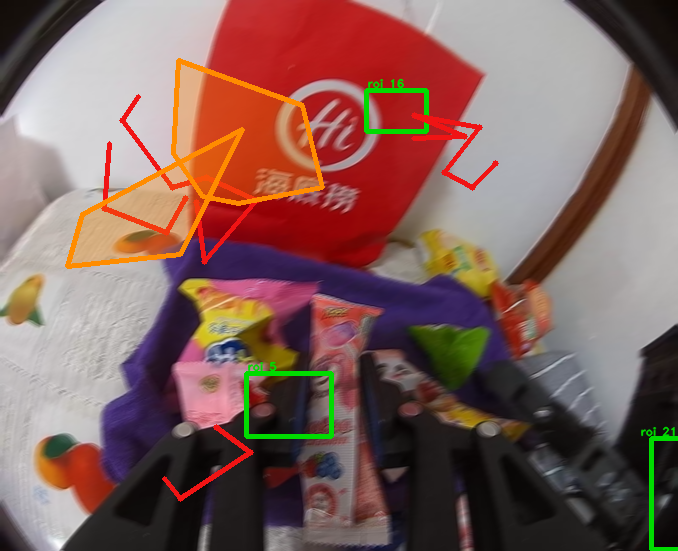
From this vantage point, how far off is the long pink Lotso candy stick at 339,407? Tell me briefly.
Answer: The camera is 9.3 centimetres from the long pink Lotso candy stick at 339,407.
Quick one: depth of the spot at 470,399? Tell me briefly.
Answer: Looks like 23.3 centimetres.
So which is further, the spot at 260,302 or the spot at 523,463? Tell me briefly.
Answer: The spot at 260,302 is the more distant one.
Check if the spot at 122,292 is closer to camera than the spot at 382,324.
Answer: Yes.
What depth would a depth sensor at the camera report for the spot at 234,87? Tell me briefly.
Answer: Approximately 14.3 centimetres.
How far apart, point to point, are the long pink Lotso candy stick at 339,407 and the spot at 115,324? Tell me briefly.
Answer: Just about 19.8 centimetres.
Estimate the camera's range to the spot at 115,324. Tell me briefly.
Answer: Looks like 15.9 centimetres.
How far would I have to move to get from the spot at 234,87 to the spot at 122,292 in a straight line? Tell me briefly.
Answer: Estimated: 20.0 centimetres.
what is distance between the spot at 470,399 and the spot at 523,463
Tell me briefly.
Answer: approx 21.6 centimetres
